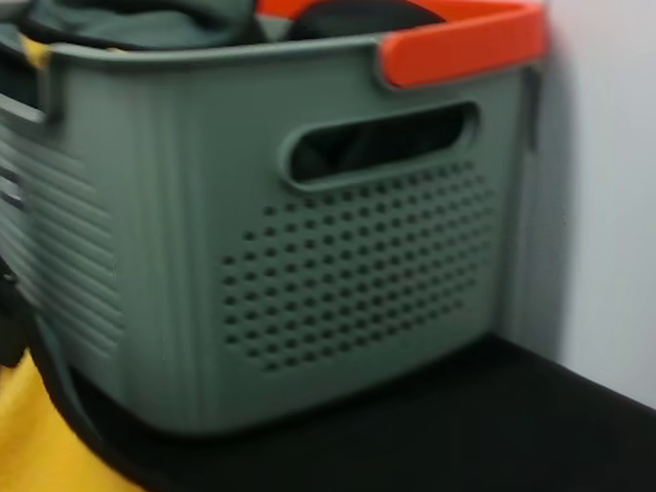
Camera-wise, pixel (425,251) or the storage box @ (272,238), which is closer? the storage box @ (272,238)
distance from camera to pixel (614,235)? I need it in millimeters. 474 millimeters
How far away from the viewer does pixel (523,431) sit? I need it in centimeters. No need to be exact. 44 centimeters
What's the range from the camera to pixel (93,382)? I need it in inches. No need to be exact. 19 inches
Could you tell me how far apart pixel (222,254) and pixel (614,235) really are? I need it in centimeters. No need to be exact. 22 centimeters
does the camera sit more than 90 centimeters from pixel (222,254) no
